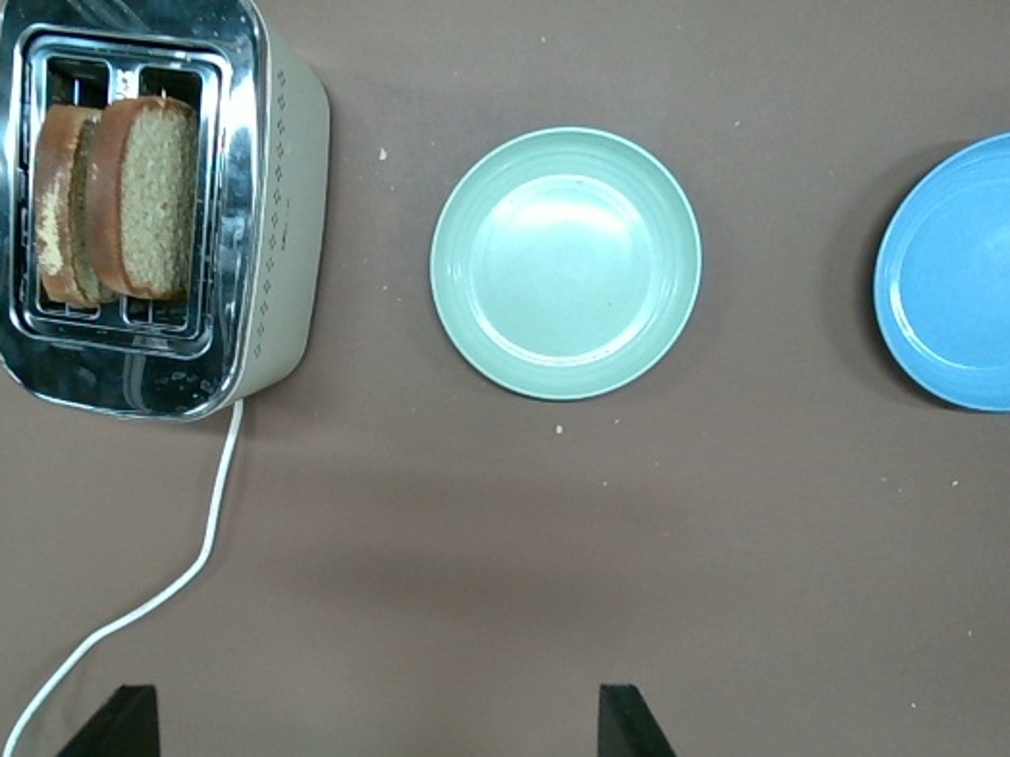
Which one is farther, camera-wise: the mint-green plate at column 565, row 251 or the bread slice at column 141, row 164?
the mint-green plate

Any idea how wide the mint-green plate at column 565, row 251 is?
0.197 meters

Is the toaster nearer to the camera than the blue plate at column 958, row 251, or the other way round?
the toaster

